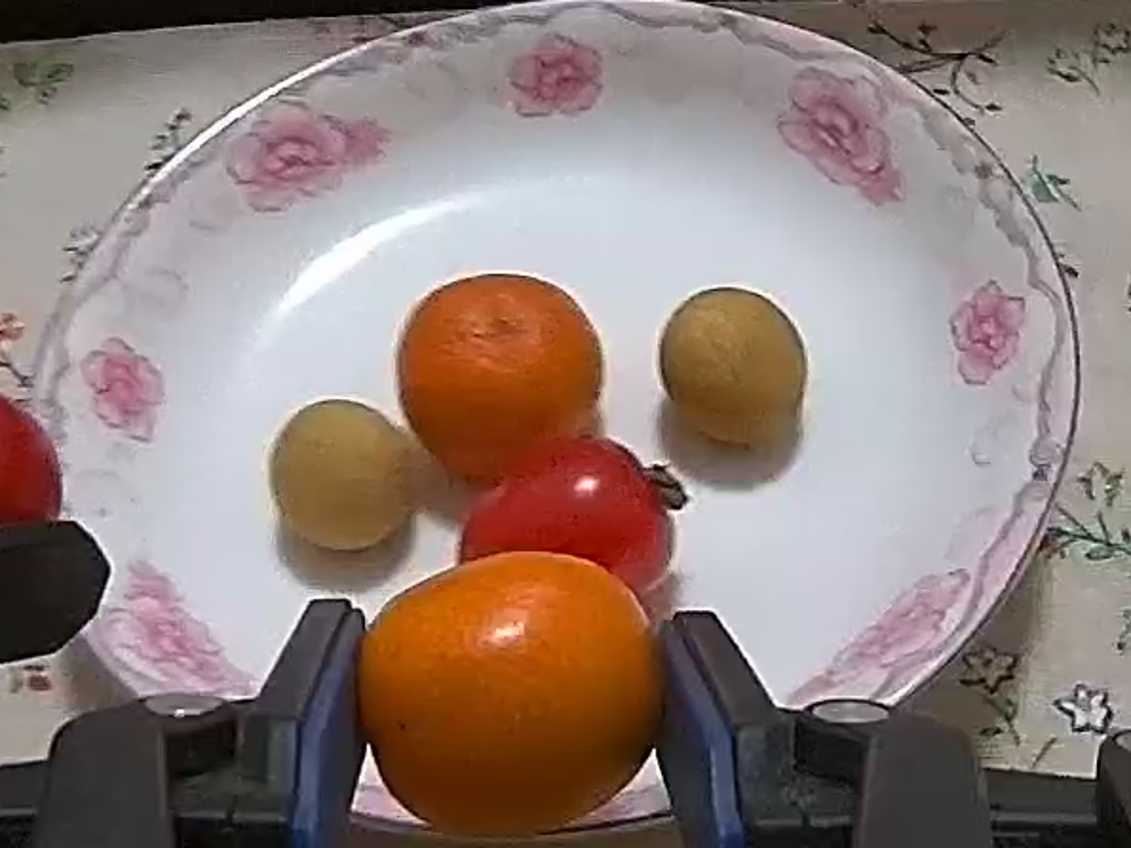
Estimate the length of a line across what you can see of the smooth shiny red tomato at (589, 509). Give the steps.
Actual size ≈ 3.0 cm
Opposite edges: (488, 490), (671, 525)
Apparent size = √((671 - 488)² + (525 - 490)²) = 186 px
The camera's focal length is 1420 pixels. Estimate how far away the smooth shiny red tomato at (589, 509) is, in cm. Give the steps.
Distance = focal length × actual size / apparent size = 1420 × 3.0 / 186 = 22.9 cm
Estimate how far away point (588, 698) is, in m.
0.136
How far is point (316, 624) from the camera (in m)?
0.141
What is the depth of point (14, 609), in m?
0.160
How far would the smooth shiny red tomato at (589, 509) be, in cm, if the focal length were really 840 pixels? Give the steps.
Distance = focal length × actual size / apparent size = 840 × 3.0 / 186 = 13.5 cm
